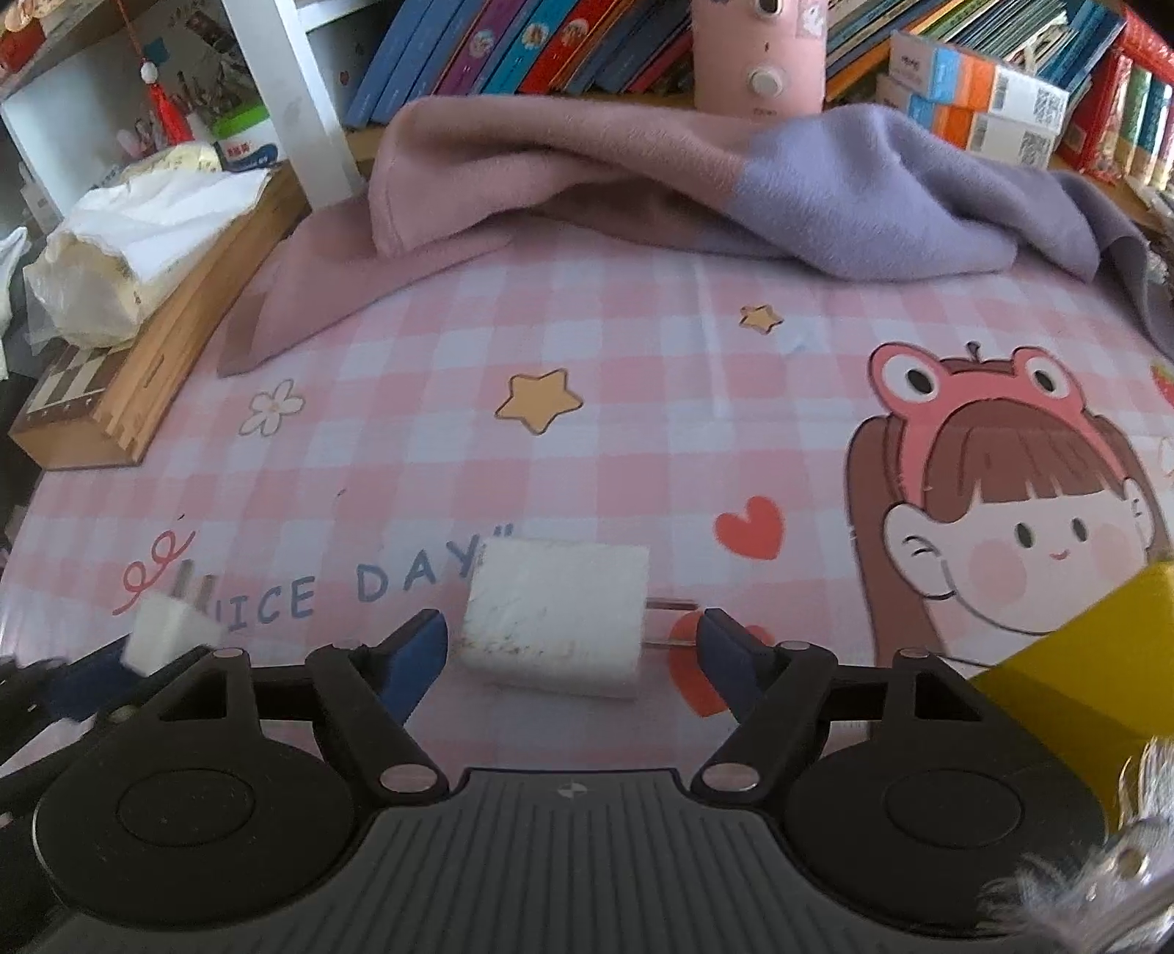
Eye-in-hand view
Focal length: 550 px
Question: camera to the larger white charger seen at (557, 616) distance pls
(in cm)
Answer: 13.2cm

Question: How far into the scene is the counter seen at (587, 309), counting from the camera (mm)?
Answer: 250mm

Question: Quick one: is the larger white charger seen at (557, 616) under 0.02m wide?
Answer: No

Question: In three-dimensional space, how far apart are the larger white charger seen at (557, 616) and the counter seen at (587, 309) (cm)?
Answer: 16.6cm

